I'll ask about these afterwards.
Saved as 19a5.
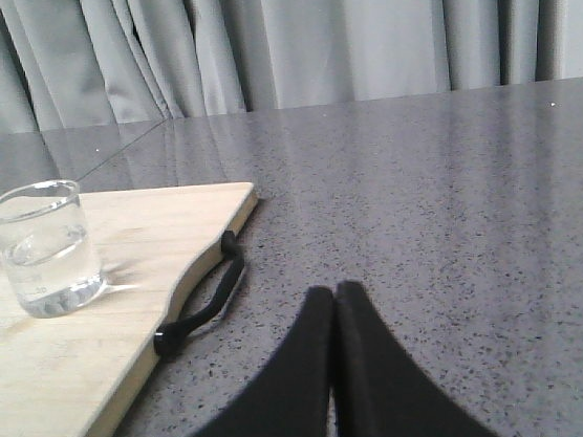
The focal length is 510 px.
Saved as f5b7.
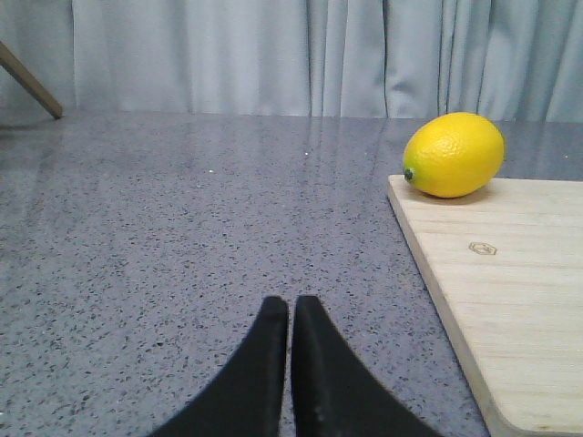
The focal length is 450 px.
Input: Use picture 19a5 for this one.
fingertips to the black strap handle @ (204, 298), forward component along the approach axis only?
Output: About 164 mm.
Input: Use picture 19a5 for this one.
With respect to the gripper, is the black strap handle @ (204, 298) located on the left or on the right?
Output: Left.
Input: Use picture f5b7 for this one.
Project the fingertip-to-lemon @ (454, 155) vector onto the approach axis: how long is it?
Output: About 230 mm.
